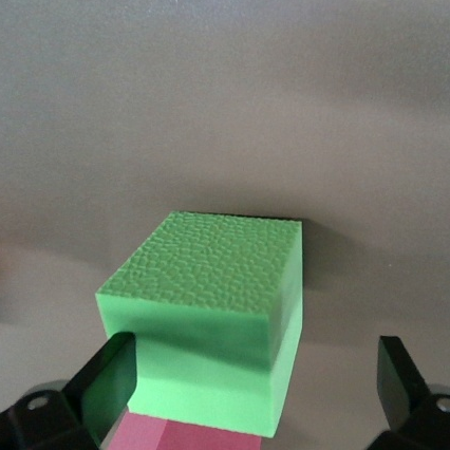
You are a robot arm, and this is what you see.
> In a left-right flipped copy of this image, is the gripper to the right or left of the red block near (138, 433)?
left
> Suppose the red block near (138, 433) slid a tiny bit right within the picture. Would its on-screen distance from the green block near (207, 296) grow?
no
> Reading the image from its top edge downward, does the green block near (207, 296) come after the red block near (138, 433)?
no
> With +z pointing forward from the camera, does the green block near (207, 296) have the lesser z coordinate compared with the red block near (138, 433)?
yes
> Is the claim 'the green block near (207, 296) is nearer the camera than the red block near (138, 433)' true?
yes
